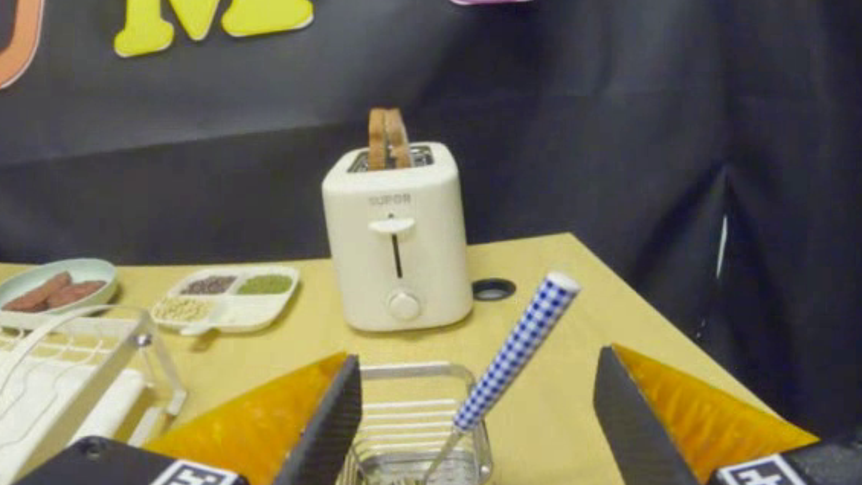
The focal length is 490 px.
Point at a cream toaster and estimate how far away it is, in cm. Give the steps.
Pixel: (394, 208)
Endpoints: (330, 246), (464, 230)
Apparent span = sqrt((464 - 330)**2 + (246 - 230)**2) = 135 px
Real span ~ 12.1 cm
Distance from the camera = focal length * real span / apparent span = 490 * 12.1 / 135 = 43.9 cm
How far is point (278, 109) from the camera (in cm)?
69.6
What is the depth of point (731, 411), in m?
0.095
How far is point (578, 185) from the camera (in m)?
0.800
